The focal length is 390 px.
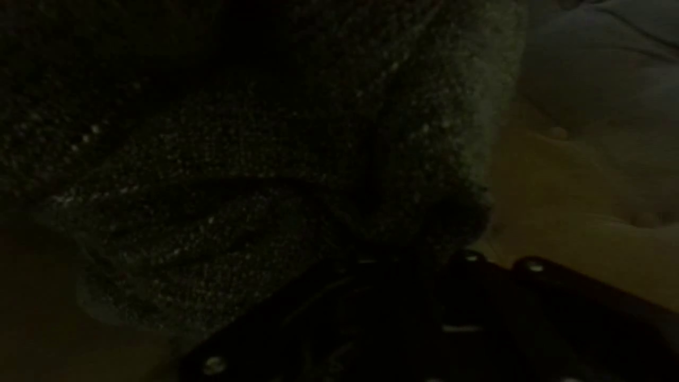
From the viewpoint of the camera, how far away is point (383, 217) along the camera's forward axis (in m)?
0.123

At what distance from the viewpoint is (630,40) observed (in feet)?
1.305

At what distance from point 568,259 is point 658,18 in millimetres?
286

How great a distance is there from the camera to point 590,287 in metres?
0.109

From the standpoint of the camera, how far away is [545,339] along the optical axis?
3.22 inches

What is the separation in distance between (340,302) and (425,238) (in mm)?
34

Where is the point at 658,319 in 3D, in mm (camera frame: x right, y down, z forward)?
(78, 31, 96)

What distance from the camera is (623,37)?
0.401 meters

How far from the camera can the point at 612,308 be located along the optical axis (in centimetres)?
10.0

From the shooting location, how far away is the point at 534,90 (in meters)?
0.446

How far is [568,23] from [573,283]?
42.5 cm

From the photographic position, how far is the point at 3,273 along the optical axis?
0.222 metres

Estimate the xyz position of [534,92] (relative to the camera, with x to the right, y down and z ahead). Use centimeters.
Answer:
(22.2, -11.5, 44.6)

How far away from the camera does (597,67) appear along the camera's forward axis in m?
0.413

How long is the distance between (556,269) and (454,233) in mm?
32

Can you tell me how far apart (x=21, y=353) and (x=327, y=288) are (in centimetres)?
23.0

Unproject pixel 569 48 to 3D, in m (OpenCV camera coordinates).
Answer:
(0.251, -0.160, 0.429)
